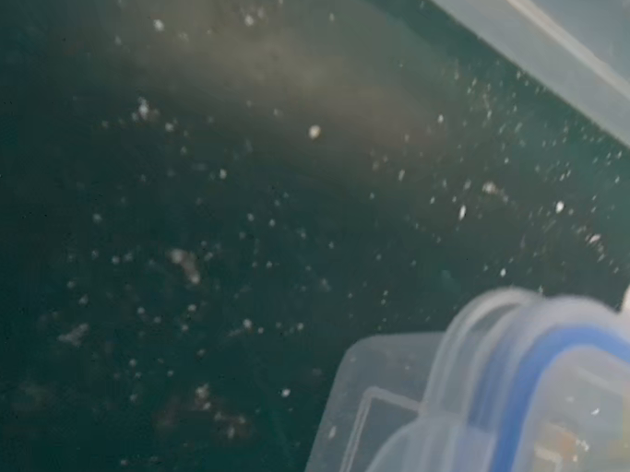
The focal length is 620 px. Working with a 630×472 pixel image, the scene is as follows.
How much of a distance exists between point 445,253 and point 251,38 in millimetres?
49

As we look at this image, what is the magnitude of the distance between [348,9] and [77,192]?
53 mm

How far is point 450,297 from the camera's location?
12.3 centimetres

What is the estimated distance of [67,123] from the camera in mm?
100

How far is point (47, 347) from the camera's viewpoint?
9.7cm

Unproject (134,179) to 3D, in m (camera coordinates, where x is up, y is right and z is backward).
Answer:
(0.007, -0.025, -0.103)

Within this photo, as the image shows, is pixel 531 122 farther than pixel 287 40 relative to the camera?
Yes

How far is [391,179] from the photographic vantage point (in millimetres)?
120

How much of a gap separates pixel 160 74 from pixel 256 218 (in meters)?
0.024

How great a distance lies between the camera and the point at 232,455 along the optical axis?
10.5cm

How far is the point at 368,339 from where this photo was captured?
11.6 centimetres

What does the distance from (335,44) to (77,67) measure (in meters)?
0.040

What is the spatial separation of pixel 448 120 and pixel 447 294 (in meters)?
0.032

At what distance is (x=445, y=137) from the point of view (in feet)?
0.409

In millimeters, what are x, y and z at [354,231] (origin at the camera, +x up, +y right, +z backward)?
(0, 8, -116)

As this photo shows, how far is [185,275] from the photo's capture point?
0.105 m

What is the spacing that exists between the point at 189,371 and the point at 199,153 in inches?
1.26

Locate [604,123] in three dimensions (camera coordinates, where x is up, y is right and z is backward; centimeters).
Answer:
(2.5, 6.8, -14.1)

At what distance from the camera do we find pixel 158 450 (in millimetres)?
101
